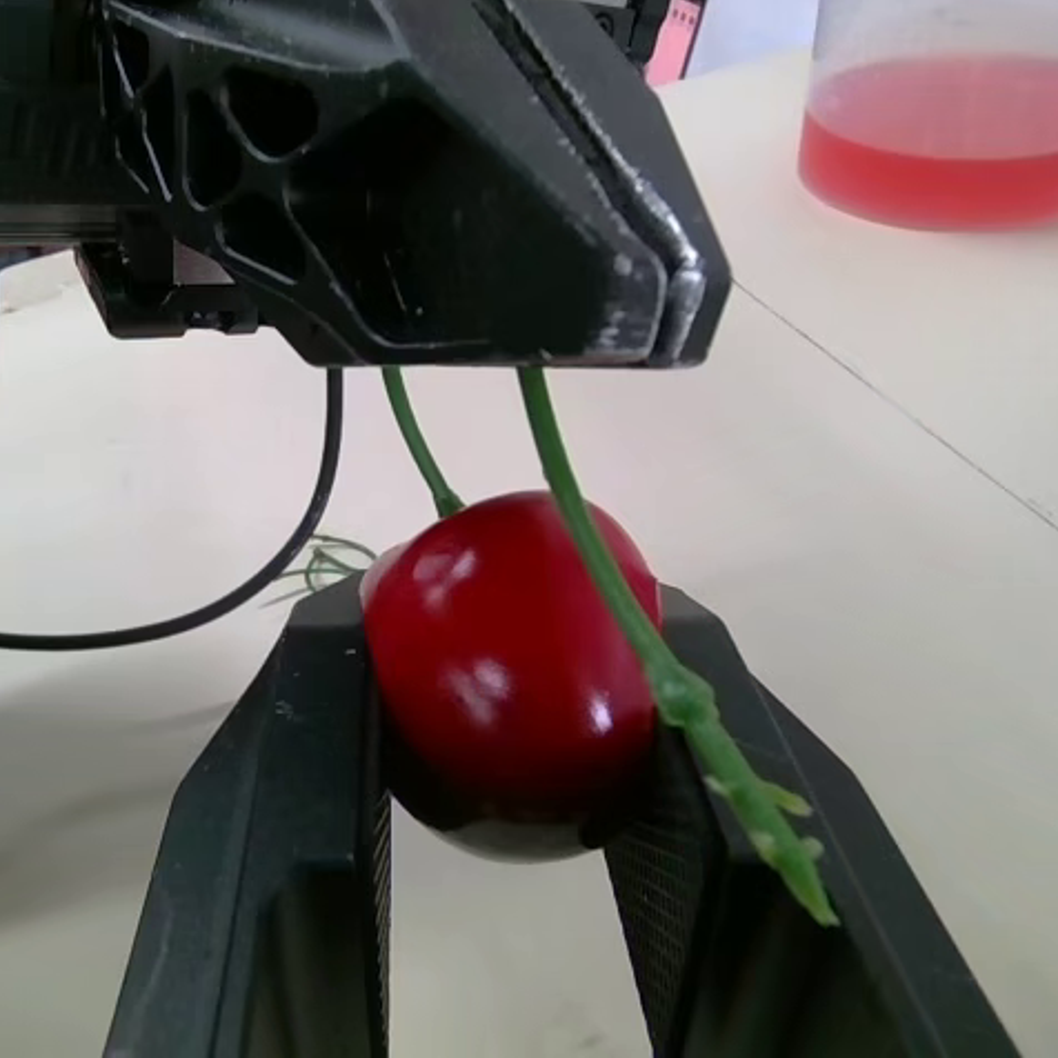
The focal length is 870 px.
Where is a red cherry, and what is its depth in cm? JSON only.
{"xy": [516, 696], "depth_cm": 6.4}
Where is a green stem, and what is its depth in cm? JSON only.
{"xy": [683, 696], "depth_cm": 6.4}
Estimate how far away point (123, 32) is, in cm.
8.8
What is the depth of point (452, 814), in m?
0.069
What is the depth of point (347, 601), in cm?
7.8
